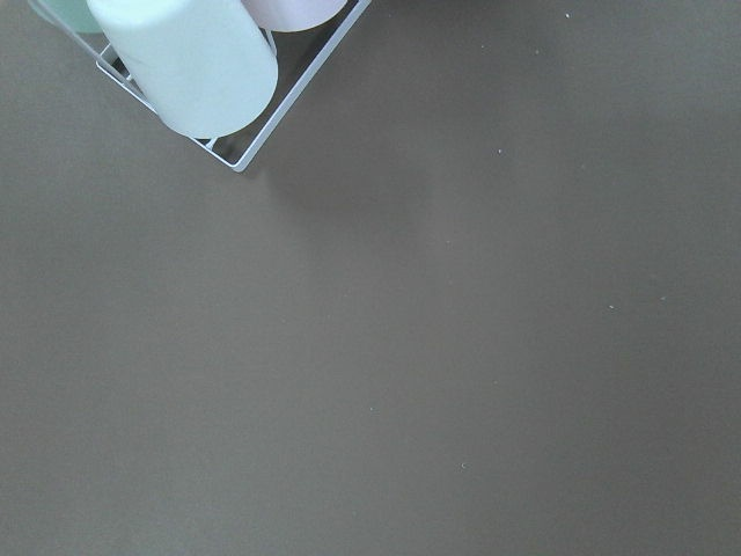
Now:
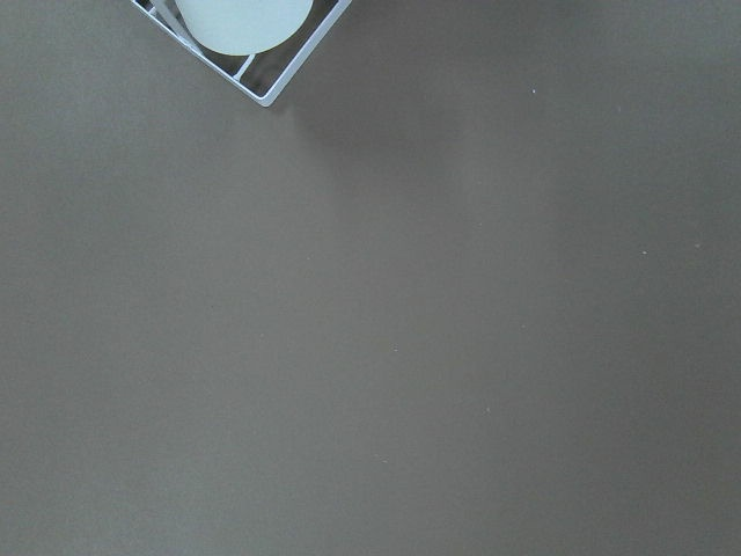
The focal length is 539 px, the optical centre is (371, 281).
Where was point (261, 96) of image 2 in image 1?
[234, 163]
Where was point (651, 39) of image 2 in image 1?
[612, 97]
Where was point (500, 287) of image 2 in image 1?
[472, 344]
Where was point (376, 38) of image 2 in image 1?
[345, 103]
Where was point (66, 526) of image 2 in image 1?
out of view
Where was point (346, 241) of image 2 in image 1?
[320, 302]
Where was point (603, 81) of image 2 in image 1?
[567, 139]
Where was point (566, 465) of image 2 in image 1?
[541, 518]
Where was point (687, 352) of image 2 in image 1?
[656, 404]
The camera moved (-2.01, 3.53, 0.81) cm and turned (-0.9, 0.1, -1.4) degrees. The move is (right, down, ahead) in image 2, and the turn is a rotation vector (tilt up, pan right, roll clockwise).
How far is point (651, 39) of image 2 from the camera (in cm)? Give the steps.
Match in image 1: (612, 97)
Lens distortion: small
With the camera's turn undone = (612, 97) rotated by (0.9, -0.1, 1.4) degrees = (617, 94)
Disparity in y = 94 - 39 = 55 px
Pixels from centre = 94 - 281 = -187 px
Depth = (focal length * move down - pixels from centre * move ahead) / disparity = (539 * 3.53 - (-187) * 0.81) / 55 = (1902.67 - (-151.47)) / 55 = 2054.14 / 55 = 37.3 cm
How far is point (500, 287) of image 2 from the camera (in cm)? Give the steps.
Match in image 1: (472, 344)
Lens distortion: small
With the camera's turn undone = (472, 344) rotated by (0.9, -0.1, 1.4) degrees = (469, 338)
Disparity in y = 338 - 287 = 51 px
Pixels from centre = 338 - 281 = 57 px
Depth = (focal length * move down - pixels from centre * move ahead) / disparity = (539 * 3.53 - 57 * 0.81) / 51 = (1902.67 - 46.17) / 51 = 1856.5 / 51 = 36.4 cm
